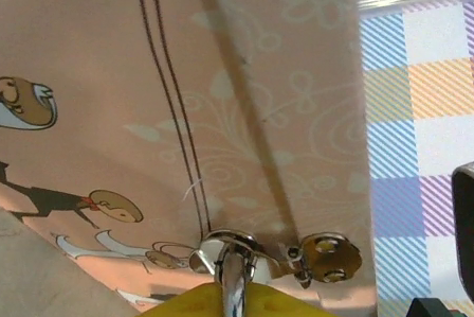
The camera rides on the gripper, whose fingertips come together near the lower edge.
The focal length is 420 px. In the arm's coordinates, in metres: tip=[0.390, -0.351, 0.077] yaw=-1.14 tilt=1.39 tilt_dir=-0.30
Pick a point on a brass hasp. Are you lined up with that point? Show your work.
Brass hasp: pixel (326, 257)
Where the gripper would land if lowered straight down: (31, 310)
Gap right in the picture ≈ -0.007 m, after correcting for the viewing angle (in raw pixels, the point is right of the landing spot)
Gap up in the picture ≈ 0.010 m
Picture right, in the arm's axes = (cos(yaw), sin(yaw)) = (cos(-1.14), sin(-1.14)) = (0.418, -0.909)
Picture up, in the arm's axes = (-sin(yaw), cos(yaw)) = (0.909, 0.418)
Move = gap right × picture right + gap up × picture up = -0.007 × (0.418, -0.909) + 0.010 × (0.909, 0.418) = (0.006, 0.011) m
Goal = tip + move = (0.390, -0.351) + (0.006, 0.011) = (0.396, -0.340) m
Length of the move = √(0.006² + 0.011²) = 0.013 m
Lined up (within 0.02 m)? 0.013 < 0.02, so yes
